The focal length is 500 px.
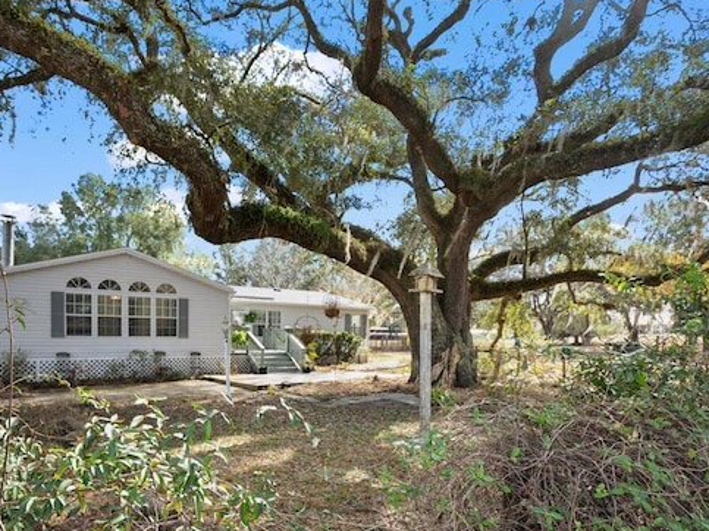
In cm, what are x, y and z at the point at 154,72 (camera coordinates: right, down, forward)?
(-320, -309, 780)

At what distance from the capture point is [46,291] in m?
12.2

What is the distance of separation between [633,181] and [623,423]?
9938 mm

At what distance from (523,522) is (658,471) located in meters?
0.58

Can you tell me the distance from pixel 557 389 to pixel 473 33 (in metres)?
9.06

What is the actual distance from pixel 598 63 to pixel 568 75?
49cm

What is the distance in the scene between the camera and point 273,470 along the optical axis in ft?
17.0

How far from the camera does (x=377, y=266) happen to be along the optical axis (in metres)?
11.7

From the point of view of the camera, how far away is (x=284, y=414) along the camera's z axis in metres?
8.30

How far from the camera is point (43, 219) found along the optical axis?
27553 millimetres

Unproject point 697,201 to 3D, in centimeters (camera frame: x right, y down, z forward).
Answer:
(791, -147, 1240)

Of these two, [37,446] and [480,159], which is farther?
[480,159]

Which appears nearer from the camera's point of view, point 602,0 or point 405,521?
point 405,521

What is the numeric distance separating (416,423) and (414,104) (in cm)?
525

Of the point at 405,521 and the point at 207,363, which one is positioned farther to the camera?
the point at 207,363

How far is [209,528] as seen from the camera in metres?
2.39

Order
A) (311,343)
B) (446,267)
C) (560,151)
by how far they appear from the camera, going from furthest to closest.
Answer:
(311,343), (446,267), (560,151)

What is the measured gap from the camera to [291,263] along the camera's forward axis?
133ft

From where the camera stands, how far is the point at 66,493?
189cm

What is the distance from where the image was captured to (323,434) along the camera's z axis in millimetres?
7056

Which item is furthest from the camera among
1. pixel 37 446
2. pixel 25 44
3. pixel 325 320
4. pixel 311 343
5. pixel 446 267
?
pixel 325 320

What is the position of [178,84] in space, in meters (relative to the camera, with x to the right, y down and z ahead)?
(-2.64, -2.70, 7.30)

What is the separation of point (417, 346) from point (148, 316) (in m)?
7.72
